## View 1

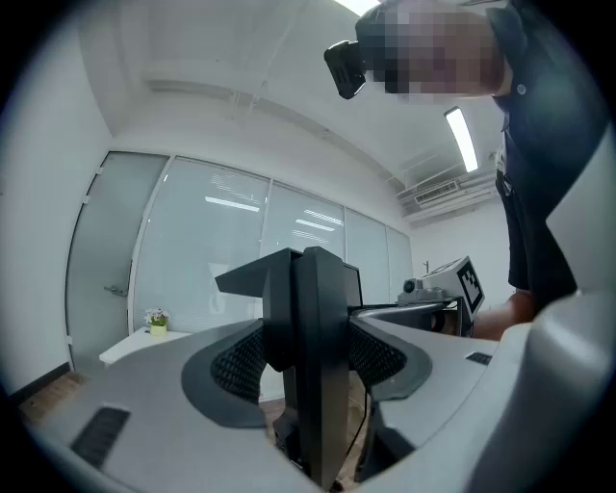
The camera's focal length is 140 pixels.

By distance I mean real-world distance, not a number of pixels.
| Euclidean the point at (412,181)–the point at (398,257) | 1.6 metres |
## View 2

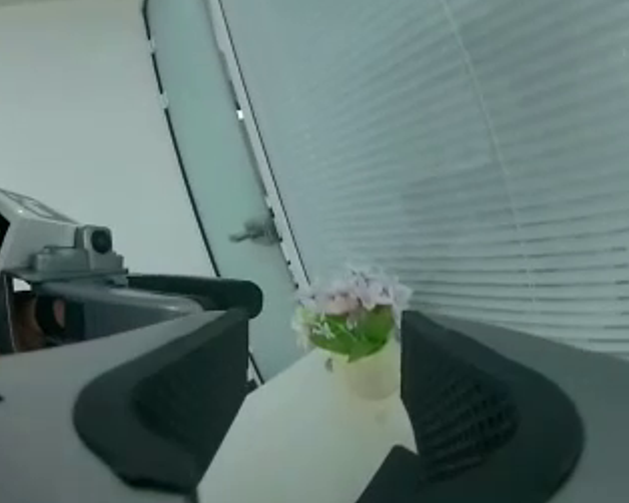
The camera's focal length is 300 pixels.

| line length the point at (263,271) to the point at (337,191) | 0.5 metres |
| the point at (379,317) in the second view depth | 0.5 metres |
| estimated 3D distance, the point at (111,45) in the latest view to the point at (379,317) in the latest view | 1.9 metres |
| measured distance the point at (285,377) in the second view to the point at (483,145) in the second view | 0.6 metres |
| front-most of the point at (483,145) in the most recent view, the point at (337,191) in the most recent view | the point at (483,145) in the most recent view |
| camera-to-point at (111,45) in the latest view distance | 1.2 metres |
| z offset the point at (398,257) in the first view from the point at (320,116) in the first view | 0.9 metres |
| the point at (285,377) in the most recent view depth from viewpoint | 0.6 metres |
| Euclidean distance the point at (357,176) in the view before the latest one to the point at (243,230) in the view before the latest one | 2.1 metres |
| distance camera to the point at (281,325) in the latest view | 1.2 metres |
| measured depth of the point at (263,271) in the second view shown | 1.1 metres |
